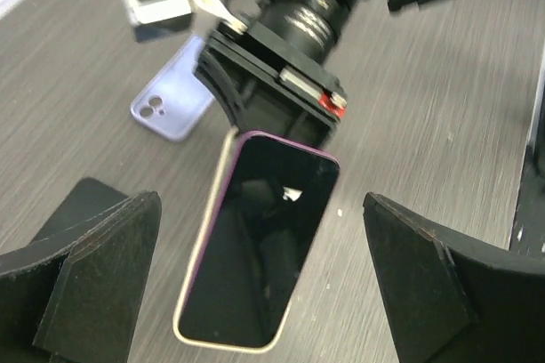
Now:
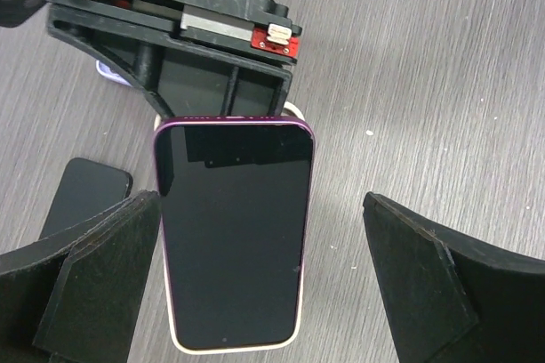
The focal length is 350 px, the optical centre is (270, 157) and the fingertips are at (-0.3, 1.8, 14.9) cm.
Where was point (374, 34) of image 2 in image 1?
[353, 142]
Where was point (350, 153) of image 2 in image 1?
[324, 225]
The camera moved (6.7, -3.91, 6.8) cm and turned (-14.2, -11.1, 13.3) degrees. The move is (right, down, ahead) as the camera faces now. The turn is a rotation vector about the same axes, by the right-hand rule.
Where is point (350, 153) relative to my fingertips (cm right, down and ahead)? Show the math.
Same point in image 1: (324, 225)
Lens distortion: small
Without the rotation = (324, 225) rotated by (14.2, 11.1, -13.3) degrees = (400, 116)
Shift in x = 400 - 350 = 50 px
Pixels from centre = 400 - 270 = 130 px
Depth = (focal length * move right - pixels from centre * move ahead) / shift = (350 * 6.7 - 130 * 6.8) / 50 = (2345 - 884) / 50 = 1461 / 50 = 29.2 cm
Right of the camera = (x - centre x) * depth / focal length = (350 - 270) * 29.2 / 350 = 6.7 cm
Down from the camera = (y - centre y) * depth / focal length = (153 - 157) * 29.2 / 350 = -0.3 cm
From the fingertips = (right, down, depth) - fingertips = (6.7, -0.3, 29.2) - (-0.3, 1.8, 14.9) = (7.0, -2.1, 14.3) cm
Between the fingers? no
